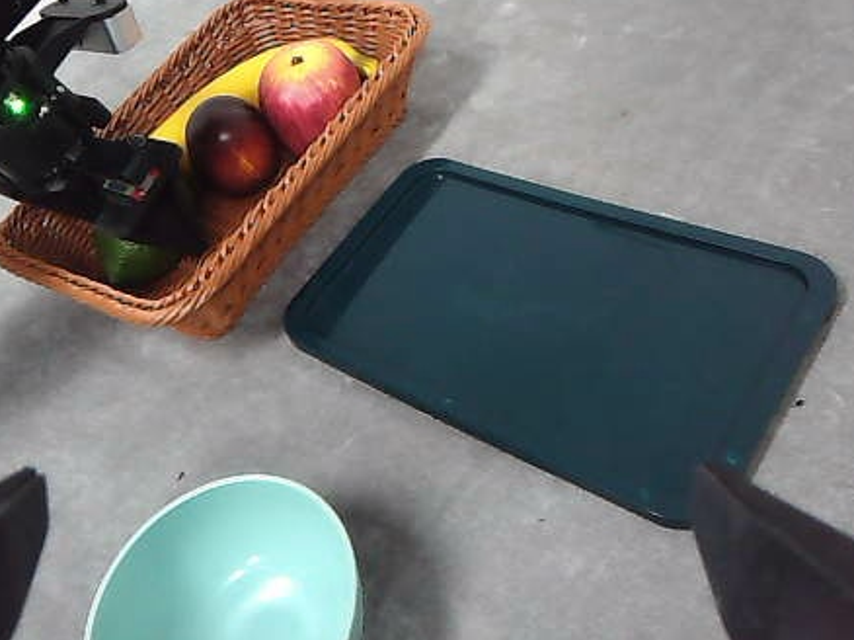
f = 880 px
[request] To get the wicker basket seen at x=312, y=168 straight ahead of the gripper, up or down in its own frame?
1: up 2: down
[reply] 2
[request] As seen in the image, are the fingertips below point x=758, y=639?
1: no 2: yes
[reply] 1
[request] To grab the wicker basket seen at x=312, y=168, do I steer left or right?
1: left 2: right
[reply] 1
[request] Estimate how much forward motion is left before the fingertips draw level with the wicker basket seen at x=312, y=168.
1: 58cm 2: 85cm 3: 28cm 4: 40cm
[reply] 4
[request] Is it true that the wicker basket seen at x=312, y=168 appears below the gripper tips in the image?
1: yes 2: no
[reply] 2
